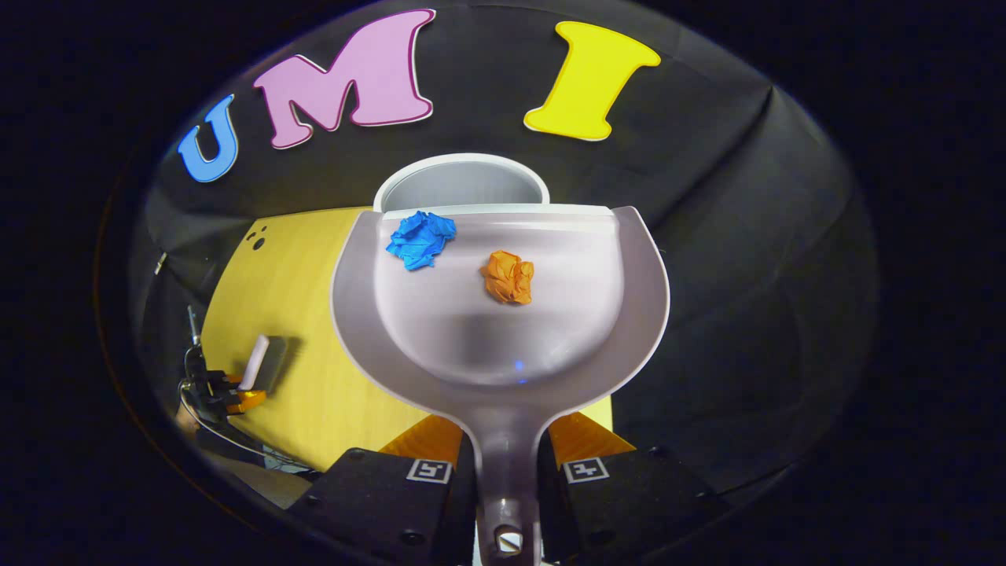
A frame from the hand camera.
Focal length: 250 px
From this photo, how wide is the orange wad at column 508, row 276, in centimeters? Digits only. 3.2
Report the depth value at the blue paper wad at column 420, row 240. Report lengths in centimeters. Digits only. 17.0
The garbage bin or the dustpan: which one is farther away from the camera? garbage bin
